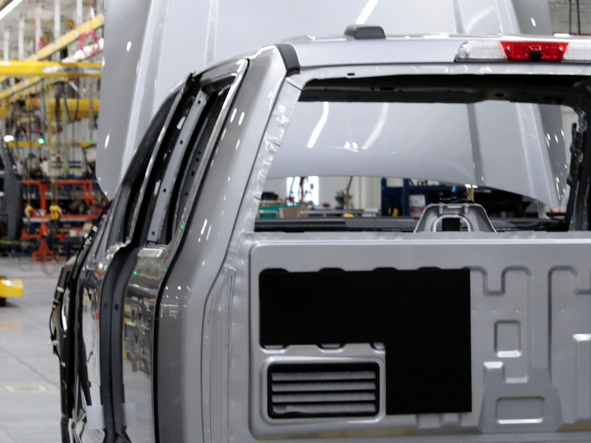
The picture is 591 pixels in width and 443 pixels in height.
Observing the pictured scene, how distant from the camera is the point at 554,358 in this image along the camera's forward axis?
3852 millimetres

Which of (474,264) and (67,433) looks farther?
(67,433)

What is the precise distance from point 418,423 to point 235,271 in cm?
58

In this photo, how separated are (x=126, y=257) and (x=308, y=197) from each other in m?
17.4

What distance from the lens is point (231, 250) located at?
12.2 ft

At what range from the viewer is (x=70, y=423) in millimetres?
5965

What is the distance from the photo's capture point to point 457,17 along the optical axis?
6191 mm

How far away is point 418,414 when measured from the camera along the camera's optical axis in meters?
3.80

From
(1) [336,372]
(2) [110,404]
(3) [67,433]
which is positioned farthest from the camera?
(3) [67,433]

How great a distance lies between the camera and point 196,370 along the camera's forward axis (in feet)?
12.2

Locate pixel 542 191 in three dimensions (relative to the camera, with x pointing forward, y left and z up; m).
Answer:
(5.90, -0.92, 0.11)

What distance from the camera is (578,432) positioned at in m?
3.89

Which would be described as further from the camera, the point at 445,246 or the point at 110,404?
the point at 110,404

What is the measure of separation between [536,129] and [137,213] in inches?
70.1

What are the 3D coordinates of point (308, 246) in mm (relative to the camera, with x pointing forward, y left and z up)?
(3758, -31, -59)

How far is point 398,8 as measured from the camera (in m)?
6.29

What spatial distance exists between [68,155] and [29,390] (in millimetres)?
29314

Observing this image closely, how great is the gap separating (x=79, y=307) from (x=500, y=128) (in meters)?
1.70

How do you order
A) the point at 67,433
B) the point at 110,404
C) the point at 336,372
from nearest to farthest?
the point at 336,372
the point at 110,404
the point at 67,433

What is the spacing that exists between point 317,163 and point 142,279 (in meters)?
1.80

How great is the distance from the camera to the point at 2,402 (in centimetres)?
1154

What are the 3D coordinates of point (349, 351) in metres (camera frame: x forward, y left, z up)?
(3.78, -0.13, -0.31)
